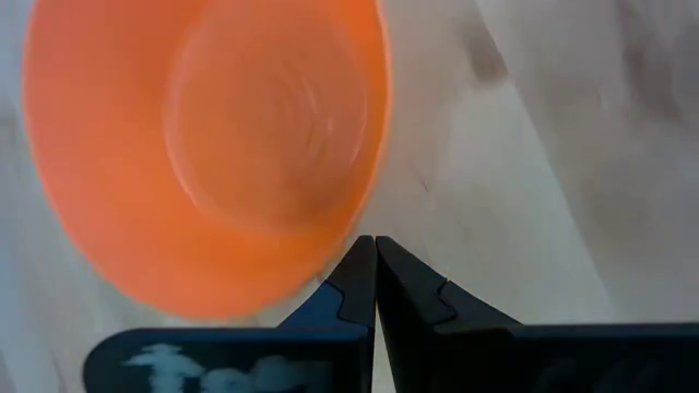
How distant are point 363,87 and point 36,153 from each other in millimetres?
107

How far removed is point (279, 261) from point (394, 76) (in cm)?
7.5

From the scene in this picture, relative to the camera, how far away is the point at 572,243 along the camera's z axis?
106 mm

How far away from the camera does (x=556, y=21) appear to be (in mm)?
103

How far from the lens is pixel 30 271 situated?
0.652ft

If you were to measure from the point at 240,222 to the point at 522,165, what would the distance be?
9.9cm

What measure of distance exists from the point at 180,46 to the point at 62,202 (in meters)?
0.068

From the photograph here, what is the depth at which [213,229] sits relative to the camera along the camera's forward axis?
5.23 inches

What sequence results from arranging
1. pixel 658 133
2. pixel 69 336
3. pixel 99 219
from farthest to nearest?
pixel 69 336 > pixel 99 219 > pixel 658 133

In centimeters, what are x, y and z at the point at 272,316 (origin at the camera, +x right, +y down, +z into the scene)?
(-3.1, 5.0, 14.5)

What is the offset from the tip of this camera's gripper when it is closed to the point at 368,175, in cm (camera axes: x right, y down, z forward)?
(-0.3, -2.5, 1.2)

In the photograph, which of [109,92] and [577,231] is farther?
[109,92]

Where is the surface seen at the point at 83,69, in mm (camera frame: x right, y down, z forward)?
(-90, -42, 119)

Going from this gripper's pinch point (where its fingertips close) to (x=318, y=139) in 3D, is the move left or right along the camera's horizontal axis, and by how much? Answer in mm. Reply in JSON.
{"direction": "left", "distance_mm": 21}

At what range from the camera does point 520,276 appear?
0.366ft

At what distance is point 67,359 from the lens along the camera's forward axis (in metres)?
0.194

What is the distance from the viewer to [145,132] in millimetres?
134

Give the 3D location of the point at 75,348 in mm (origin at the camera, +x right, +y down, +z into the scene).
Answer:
(-147, 84, 191)

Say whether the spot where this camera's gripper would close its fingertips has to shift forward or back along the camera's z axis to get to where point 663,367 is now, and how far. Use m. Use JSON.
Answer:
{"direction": "back", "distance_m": 0.073}

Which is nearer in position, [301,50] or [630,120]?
[630,120]

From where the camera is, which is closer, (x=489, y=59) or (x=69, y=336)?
(x=489, y=59)

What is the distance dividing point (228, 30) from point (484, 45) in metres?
0.089

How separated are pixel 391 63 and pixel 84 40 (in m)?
0.103

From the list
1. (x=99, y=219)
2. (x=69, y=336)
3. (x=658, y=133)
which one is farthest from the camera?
(x=69, y=336)

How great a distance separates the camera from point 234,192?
0.134 metres

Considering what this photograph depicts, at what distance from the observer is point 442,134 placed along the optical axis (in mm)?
116

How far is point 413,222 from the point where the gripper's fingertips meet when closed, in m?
0.020
